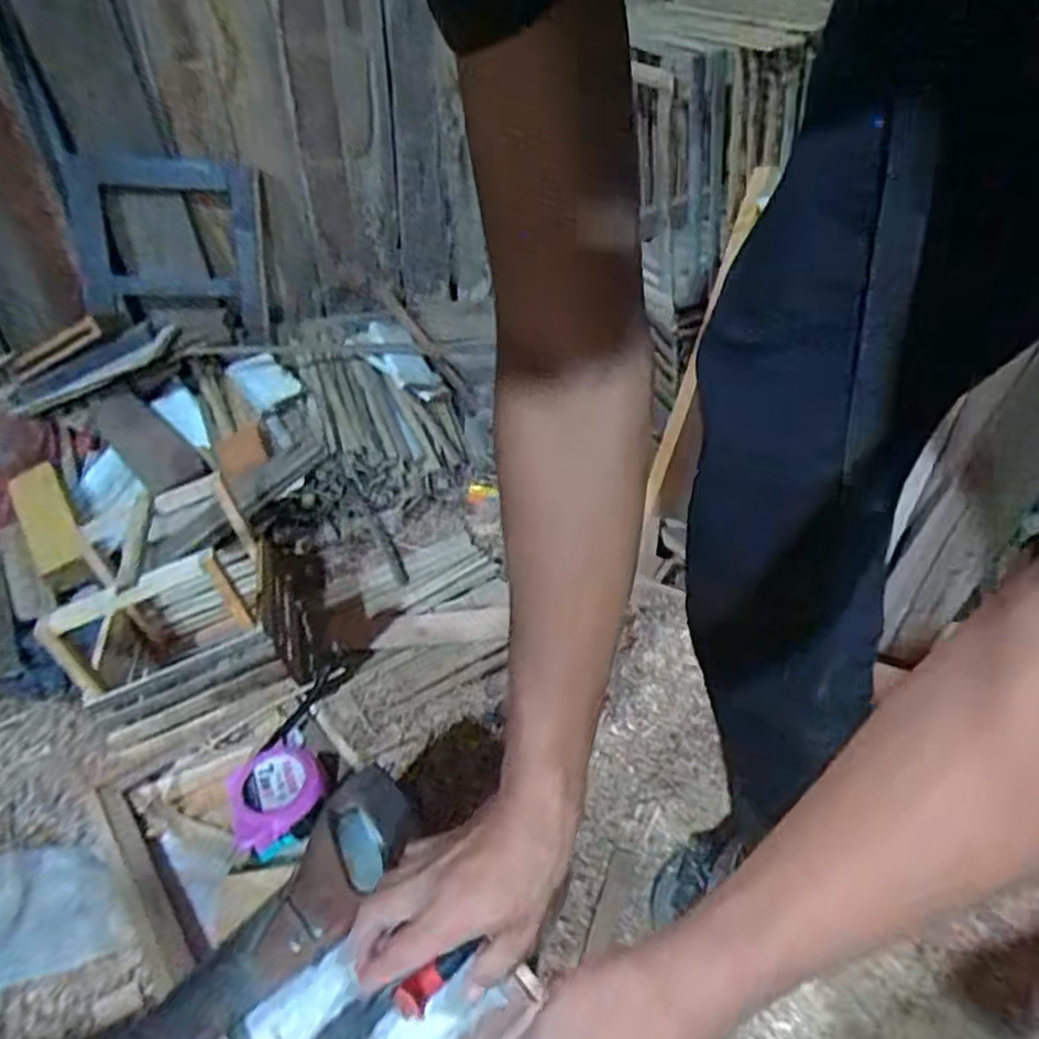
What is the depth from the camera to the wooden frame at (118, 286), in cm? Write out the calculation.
Edge pixels: (72, 240), (263, 240)
Real size across the view ≈ 40.7 cm
Apparent size = 263 - 72 = 191 px
Focal length ≈ 720 px
Depth = focal length × real size / apparent size = 720 × 40.7 / 191 = 153.4 cm
